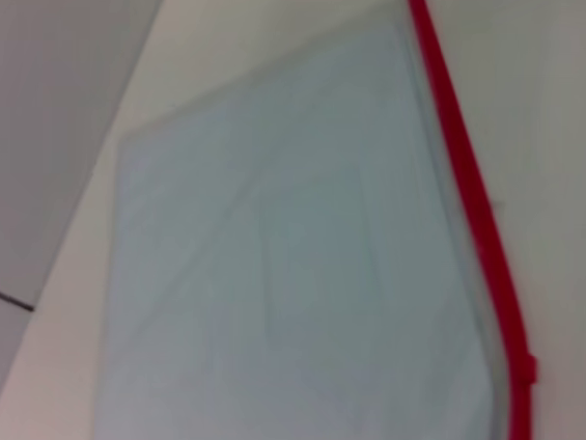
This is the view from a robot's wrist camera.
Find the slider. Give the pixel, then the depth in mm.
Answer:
(x=526, y=368), 260 mm
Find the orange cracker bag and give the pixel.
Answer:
Not found
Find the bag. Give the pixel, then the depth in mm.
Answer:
(x=288, y=286), 344 mm
